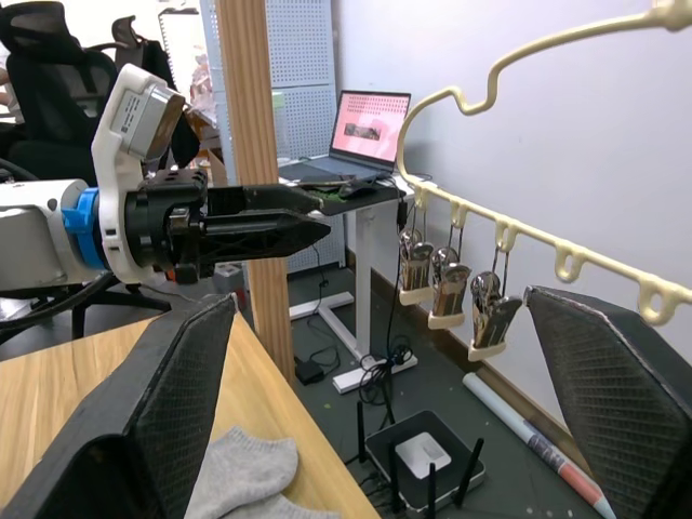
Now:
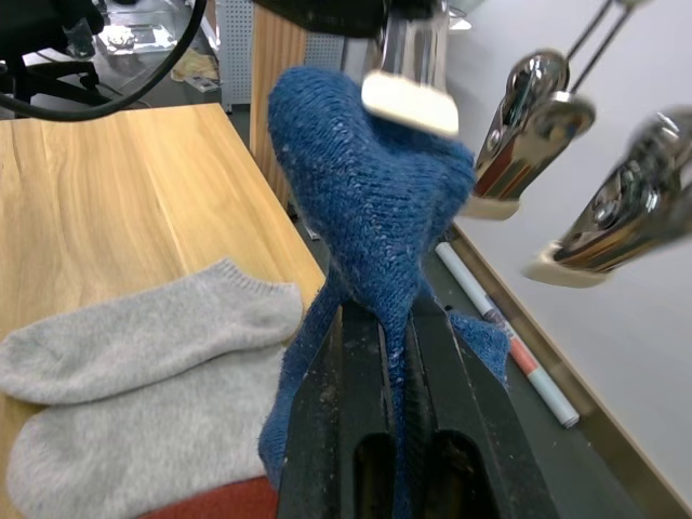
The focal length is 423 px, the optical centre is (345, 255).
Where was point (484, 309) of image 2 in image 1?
[527, 436]
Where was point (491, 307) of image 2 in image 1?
[533, 433]
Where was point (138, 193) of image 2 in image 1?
hidden
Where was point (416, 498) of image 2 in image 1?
on the gripper
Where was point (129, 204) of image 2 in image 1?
hidden
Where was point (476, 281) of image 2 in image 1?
[511, 408]
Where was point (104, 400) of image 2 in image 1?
out of view
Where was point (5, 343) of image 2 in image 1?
out of view
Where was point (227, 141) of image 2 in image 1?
[236, 326]
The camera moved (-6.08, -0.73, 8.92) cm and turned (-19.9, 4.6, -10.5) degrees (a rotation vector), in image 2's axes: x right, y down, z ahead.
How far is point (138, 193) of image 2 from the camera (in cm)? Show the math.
Match in image 1: hidden, so can't triangulate
Estimated depth: about 38.5 cm
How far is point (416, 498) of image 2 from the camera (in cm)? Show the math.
Match in image 1: it moves with the camera, so can't triangulate
Estimated depth: about 6.6 cm
